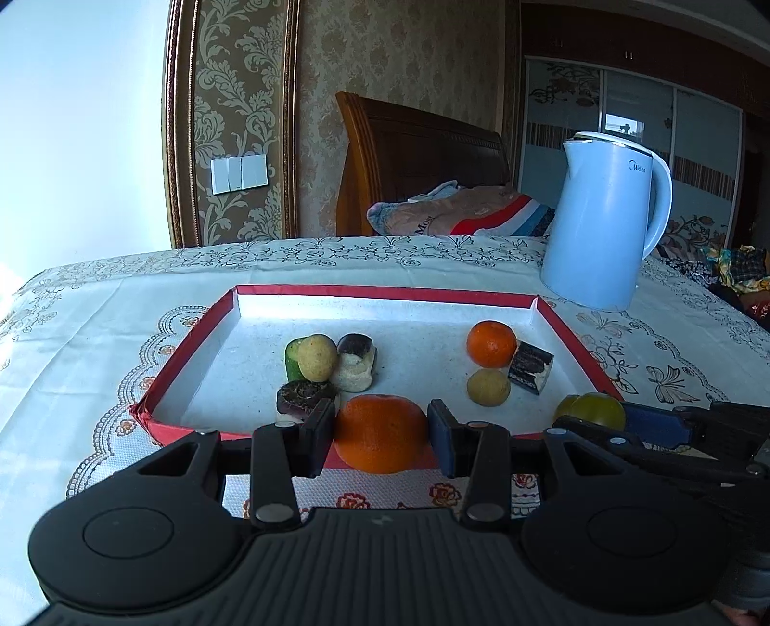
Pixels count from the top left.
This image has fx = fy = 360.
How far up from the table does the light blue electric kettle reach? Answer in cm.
21.3 cm

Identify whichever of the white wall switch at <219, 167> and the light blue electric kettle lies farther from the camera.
the white wall switch

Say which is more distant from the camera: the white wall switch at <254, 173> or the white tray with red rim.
the white wall switch

